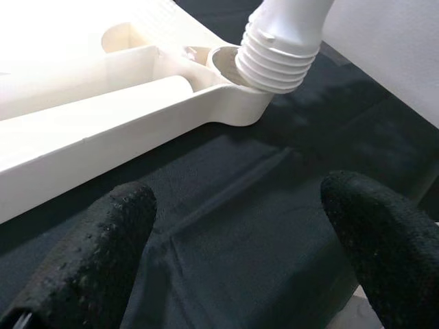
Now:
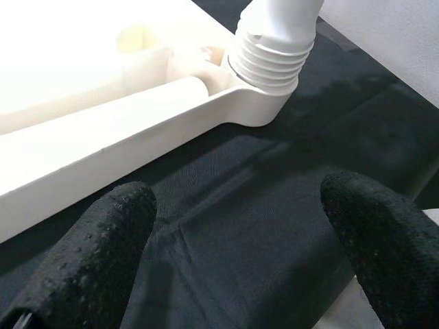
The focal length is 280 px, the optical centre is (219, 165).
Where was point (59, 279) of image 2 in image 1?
on the gripper
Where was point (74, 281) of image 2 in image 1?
on the gripper
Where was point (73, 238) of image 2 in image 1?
on the gripper
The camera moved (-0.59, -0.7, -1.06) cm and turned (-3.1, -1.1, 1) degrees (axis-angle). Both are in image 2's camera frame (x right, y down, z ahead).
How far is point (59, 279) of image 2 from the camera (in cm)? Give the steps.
In image 1: it moves with the camera, so can't triangulate
Depth ~ 5.4 cm
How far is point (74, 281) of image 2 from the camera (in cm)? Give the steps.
In image 1: it moves with the camera, so can't triangulate
Depth ~ 5.5 cm
